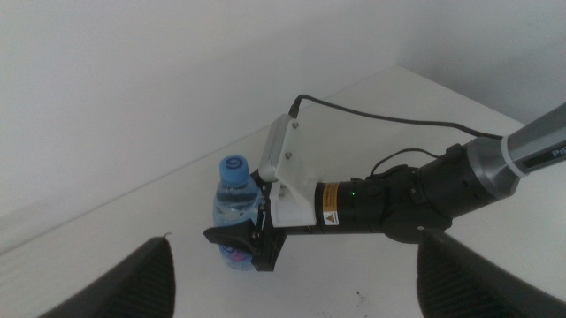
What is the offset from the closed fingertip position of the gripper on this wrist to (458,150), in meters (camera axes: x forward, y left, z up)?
(0.224, -0.146, 0.038)

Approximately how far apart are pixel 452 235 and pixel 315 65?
39.3cm

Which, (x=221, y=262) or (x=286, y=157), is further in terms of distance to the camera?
(x=221, y=262)

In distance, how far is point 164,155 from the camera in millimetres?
663

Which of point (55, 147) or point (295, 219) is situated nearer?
point (295, 219)

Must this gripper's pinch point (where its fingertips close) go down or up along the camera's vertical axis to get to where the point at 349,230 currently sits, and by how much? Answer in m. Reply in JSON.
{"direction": "down", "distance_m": 0.043}

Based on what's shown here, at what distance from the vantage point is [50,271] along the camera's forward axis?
1.824 ft

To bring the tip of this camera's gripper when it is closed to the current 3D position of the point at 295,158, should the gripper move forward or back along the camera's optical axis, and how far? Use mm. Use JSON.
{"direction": "forward", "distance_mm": 288}

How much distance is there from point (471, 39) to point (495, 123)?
10.18 inches

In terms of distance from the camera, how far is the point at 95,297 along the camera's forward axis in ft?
0.273

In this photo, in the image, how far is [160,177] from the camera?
683 millimetres

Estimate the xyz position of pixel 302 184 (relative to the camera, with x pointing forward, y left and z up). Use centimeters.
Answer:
(40.8, -1.9, -2.6)

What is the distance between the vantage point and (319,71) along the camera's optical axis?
77.9 centimetres

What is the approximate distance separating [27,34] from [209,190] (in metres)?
0.323

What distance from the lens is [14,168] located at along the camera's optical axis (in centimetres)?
52.8

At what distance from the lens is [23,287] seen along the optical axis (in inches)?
21.26

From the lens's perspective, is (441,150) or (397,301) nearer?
(397,301)

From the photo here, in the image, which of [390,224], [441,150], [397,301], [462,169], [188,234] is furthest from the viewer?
[441,150]

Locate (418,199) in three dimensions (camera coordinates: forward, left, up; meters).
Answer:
(0.368, -0.124, -0.037)

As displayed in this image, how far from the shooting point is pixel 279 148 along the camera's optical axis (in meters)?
0.389

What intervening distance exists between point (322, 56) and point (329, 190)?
0.416 m

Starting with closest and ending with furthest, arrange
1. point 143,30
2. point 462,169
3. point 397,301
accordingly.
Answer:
point 462,169
point 397,301
point 143,30

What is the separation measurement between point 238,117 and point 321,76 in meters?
0.194

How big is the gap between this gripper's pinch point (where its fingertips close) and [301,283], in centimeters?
41.2

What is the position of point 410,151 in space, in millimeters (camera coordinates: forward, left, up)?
(679, -216, 12)

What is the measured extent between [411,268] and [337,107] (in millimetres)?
375

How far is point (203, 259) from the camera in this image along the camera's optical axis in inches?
21.70
